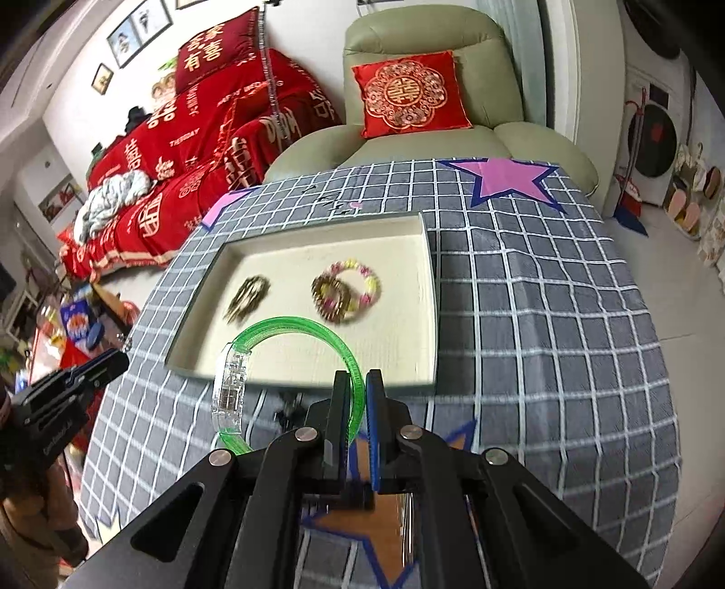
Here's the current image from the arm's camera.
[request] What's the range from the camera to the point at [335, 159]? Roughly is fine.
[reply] 77 cm.
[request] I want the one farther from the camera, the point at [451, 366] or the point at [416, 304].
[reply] The point at [416, 304].
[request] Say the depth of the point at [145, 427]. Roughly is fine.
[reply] 26 cm.
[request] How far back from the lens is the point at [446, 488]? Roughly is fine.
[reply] 5 cm.
